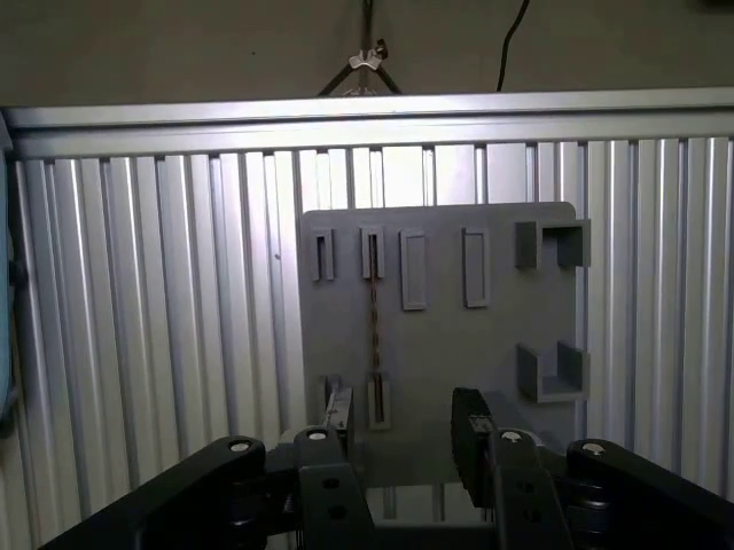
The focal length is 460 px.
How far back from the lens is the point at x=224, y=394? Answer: 345mm
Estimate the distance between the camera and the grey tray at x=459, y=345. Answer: 343mm
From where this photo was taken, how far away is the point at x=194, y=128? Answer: 330mm
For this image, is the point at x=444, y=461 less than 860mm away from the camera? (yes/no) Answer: Yes
